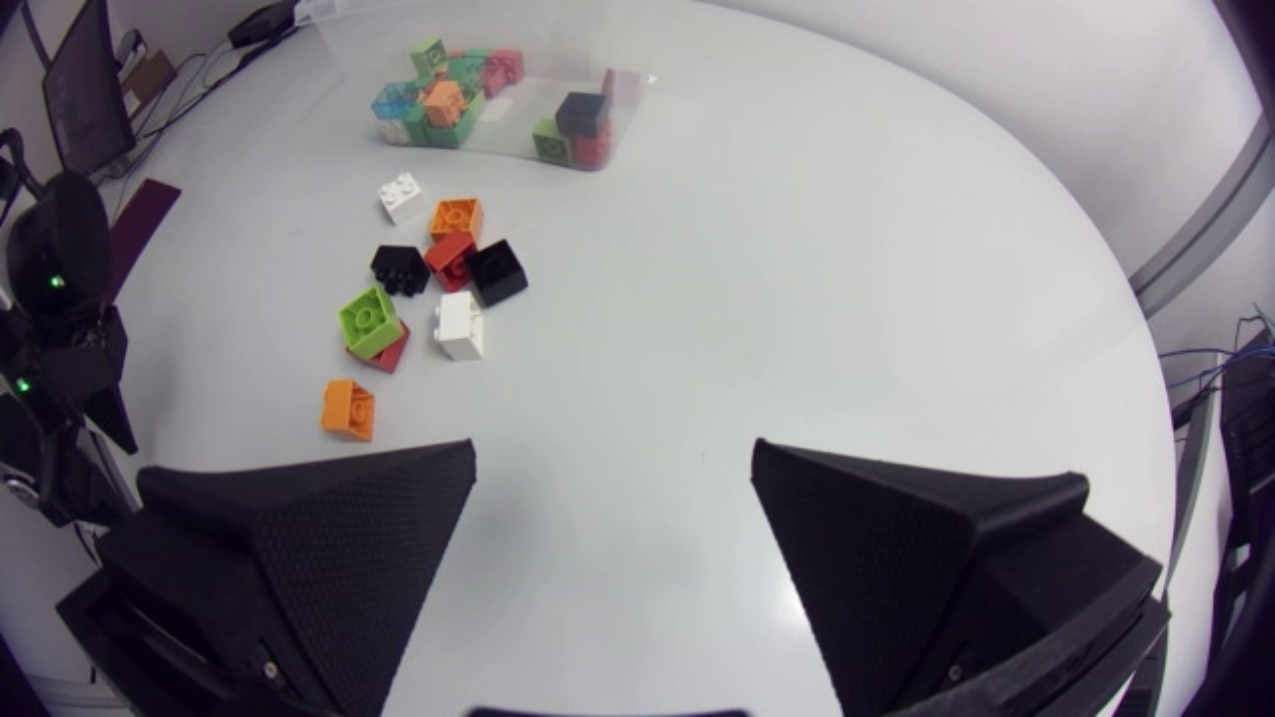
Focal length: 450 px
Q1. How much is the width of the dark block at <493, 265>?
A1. 0.033 meters

